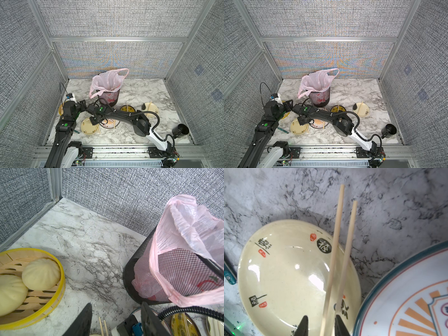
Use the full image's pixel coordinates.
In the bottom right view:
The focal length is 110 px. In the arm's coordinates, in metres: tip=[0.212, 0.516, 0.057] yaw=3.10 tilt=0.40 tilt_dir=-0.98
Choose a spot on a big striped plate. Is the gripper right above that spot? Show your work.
Big striped plate: at (421, 284)
Going straight down, the gripper lands at: (328, 304)
Offset right in the image ≈ 0.086 m
Offset up in the image ≈ 0.031 m
Image right, in the arm's axes = (cos(yaw), sin(yaw)) = (cos(3.10), sin(3.10)) = (-0.999, 0.042)
Image up, in the arm's axes = (-sin(yaw), cos(yaw)) = (-0.042, -0.999)
Move = offset right · image right + offset up · image up = 0.086 · (-0.999, 0.042) + 0.031 · (-0.042, -0.999) = (-0.087, -0.027) m
Goal = tip + move = (0.212, 0.516) + (-0.087, -0.027) = (0.125, 0.489) m
Distance to move = √((-0.087)² + (-0.027)²) = 0.091 m
Lined up (within 0.02 m)? 0.091 ≥ 0.02, so no
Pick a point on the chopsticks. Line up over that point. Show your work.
Chopsticks: at (337, 234)
Going straight down, the gripper lands at: (328, 304)
Offset right in the image ≈ 0.009 m
Offset up in the image ≈ 0.073 m
Image right, in the arm's axes = (cos(yaw), sin(yaw)) = (cos(3.10), sin(3.10)) = (-0.999, 0.042)
Image up, in the arm's axes = (-sin(yaw), cos(yaw)) = (-0.042, -0.999)
Move = offset right · image right + offset up · image up = 0.009 · (-0.999, 0.042) + 0.073 · (-0.042, -0.999) = (-0.012, -0.073) m
Goal = tip + move = (0.212, 0.516) + (-0.012, -0.073) = (0.200, 0.443) m
Distance to move = √((-0.012)² + (-0.073)²) = 0.074 m
Lined up to begin with (within 0.02 m)? 0.074 ≥ 0.02, so no
